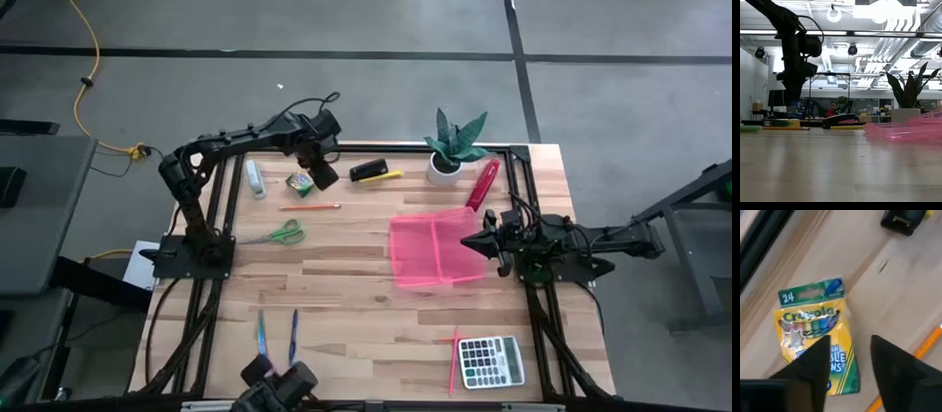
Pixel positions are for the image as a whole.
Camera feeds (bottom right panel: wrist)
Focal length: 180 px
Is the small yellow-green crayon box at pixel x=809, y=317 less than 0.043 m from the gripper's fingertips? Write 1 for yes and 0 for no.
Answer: 0
